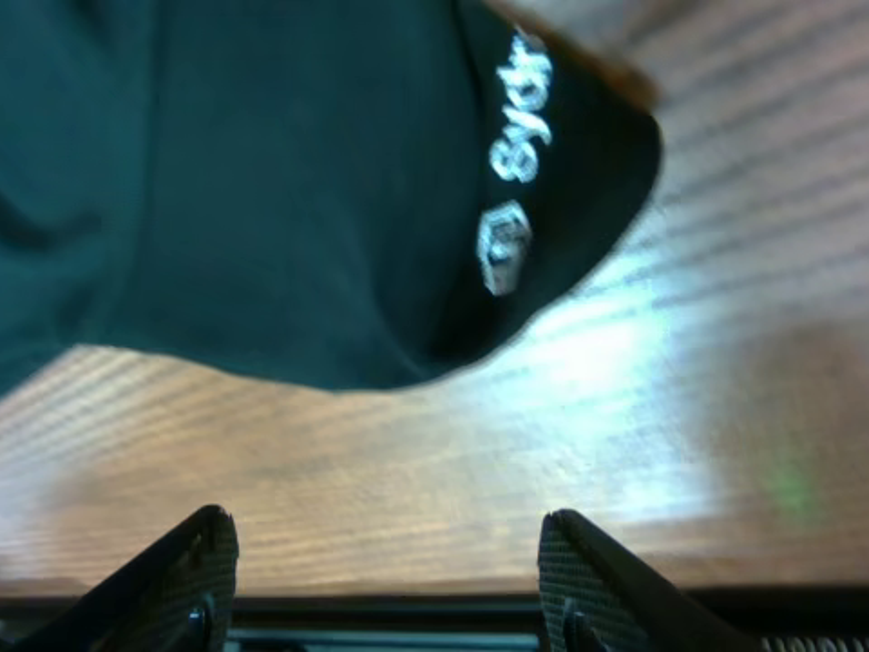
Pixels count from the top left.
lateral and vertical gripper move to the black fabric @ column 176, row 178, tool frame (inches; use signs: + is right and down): [-2.3, -1.6]
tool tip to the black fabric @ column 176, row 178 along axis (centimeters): 9.0
